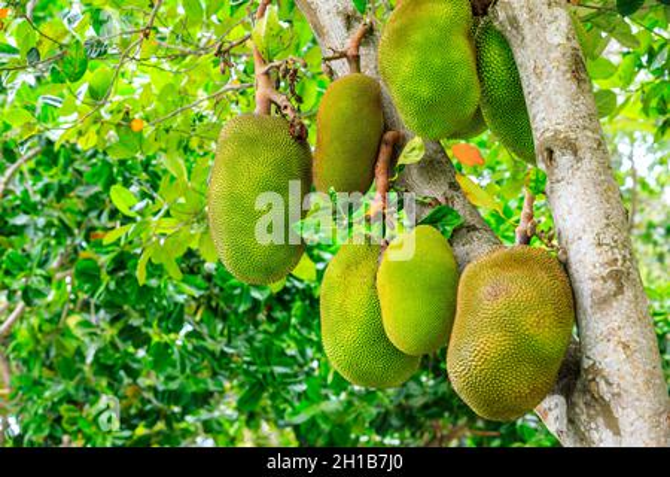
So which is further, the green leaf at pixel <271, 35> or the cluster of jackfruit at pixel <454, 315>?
The green leaf.

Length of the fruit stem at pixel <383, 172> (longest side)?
0.6ft.

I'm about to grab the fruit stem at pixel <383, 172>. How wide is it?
0.1ft.

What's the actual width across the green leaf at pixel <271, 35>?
0.3ft.

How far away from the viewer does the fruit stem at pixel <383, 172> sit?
9.3ft.

